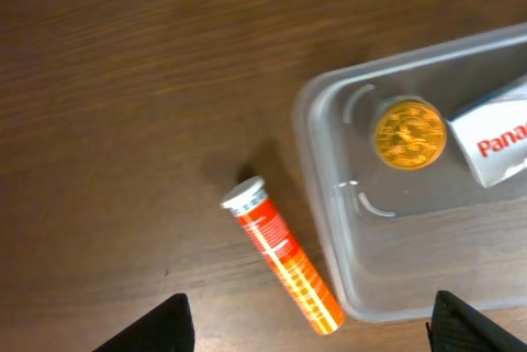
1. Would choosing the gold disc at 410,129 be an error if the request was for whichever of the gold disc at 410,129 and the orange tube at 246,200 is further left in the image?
yes
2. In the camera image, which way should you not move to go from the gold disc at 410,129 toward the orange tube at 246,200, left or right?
right
